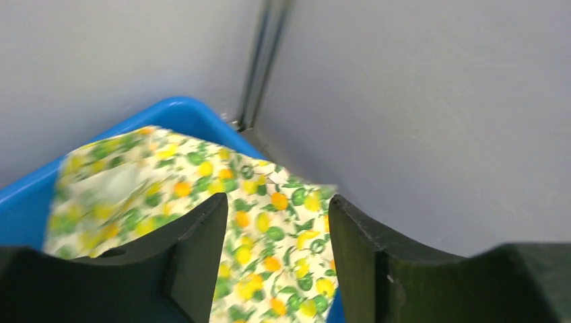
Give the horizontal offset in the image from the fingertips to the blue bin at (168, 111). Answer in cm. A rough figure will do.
14 cm to the left.
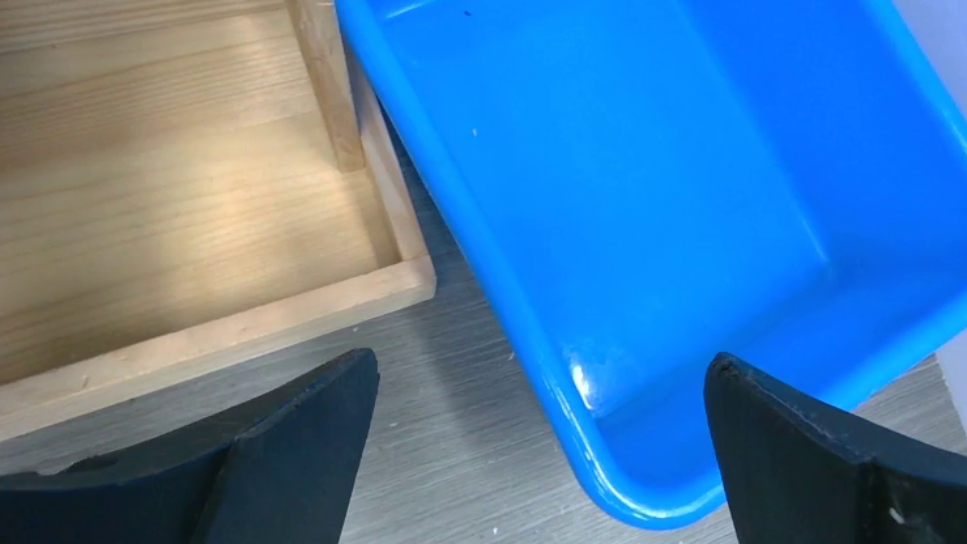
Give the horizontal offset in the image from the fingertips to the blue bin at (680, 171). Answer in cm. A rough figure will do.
10 cm to the right.
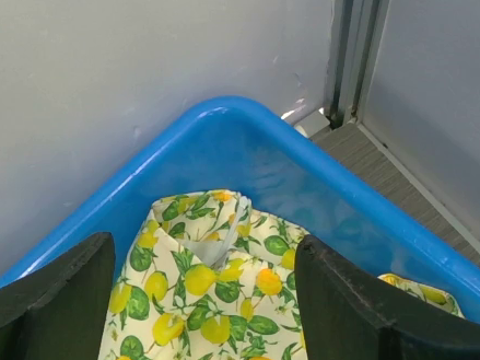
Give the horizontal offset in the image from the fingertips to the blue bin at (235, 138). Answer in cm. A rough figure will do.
2 cm to the right.
